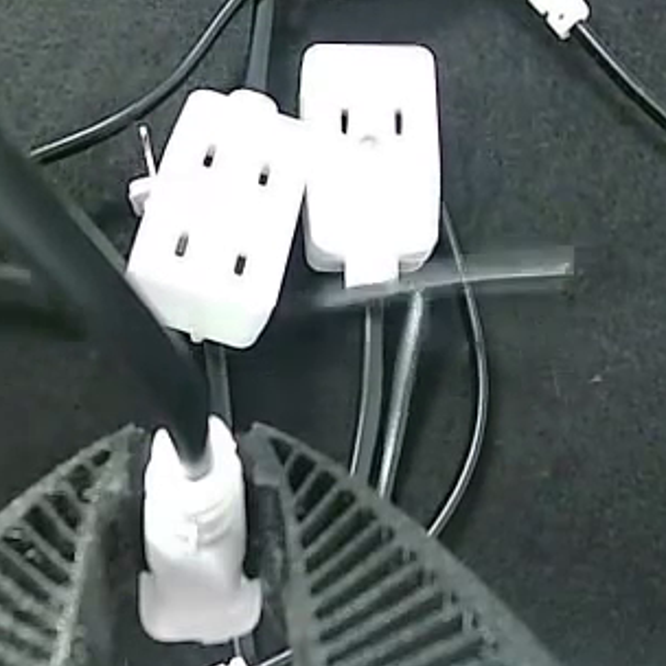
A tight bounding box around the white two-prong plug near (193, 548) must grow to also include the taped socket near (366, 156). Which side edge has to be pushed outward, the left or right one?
Right
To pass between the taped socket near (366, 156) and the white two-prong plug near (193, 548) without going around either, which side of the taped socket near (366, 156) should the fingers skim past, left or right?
Left
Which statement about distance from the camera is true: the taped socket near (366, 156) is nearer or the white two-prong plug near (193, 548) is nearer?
The white two-prong plug is nearer
